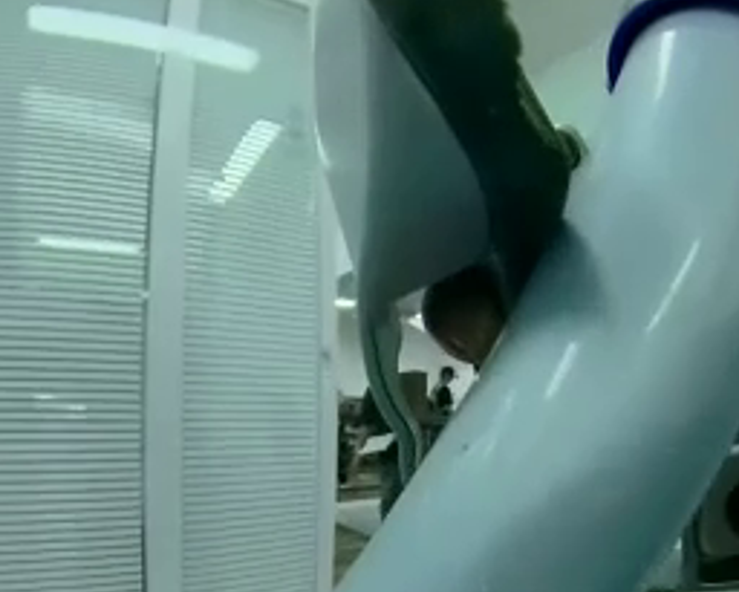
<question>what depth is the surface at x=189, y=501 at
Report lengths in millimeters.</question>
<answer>Roughly 881 mm.</answer>
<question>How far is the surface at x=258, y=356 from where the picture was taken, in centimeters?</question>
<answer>That's 108.7 cm.</answer>
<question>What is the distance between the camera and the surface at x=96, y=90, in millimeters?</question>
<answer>Roughly 990 mm.</answer>
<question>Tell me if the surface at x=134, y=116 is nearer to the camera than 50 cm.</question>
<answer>no</answer>
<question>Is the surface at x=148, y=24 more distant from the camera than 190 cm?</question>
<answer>no</answer>
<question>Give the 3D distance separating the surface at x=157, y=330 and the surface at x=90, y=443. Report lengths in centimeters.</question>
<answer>Roughly 30.8 cm in a straight line.</answer>
